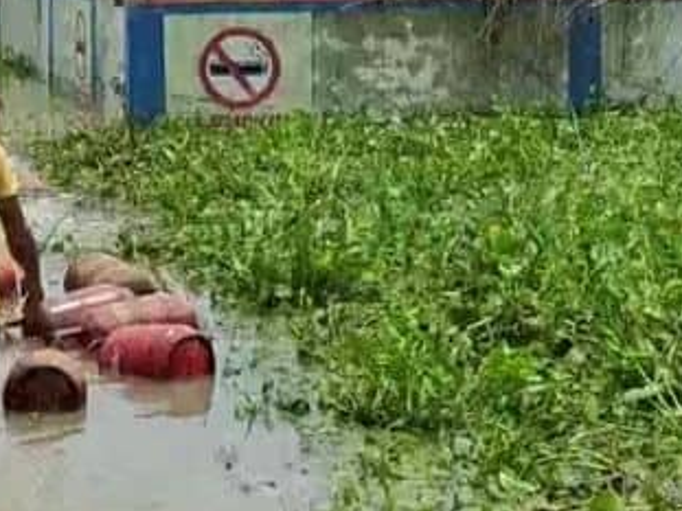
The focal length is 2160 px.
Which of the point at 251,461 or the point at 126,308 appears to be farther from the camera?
the point at 126,308

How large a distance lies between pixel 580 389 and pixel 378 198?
12.2 feet

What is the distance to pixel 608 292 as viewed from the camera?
912cm

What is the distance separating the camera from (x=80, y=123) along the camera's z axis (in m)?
16.7

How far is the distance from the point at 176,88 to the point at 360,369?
24.8 feet

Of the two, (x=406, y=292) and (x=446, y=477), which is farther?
(x=406, y=292)

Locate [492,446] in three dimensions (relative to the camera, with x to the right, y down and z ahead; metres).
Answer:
(0.52, 0.65, 7.50)

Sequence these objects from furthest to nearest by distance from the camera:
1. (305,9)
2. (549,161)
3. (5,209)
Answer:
(305,9) > (549,161) > (5,209)

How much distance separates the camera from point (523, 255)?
9.97m

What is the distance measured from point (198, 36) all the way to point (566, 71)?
291 centimetres

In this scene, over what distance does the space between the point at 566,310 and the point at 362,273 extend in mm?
1349

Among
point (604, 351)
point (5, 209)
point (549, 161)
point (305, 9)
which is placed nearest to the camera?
point (5, 209)

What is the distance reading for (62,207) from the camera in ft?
43.1

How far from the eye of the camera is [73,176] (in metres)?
14.2

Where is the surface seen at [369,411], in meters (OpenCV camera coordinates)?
(0.11, 0.59, 8.26)

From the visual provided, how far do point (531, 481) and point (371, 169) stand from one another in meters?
5.81

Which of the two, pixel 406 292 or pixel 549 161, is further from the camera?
pixel 549 161

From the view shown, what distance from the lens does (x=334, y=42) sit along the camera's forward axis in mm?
16191

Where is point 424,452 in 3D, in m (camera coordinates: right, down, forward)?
(0.30, 0.71, 7.84)

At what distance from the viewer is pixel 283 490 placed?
24.8ft

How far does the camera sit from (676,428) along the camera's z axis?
758 centimetres

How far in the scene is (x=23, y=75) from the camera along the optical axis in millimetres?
20157

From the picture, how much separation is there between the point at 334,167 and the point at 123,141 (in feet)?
9.04
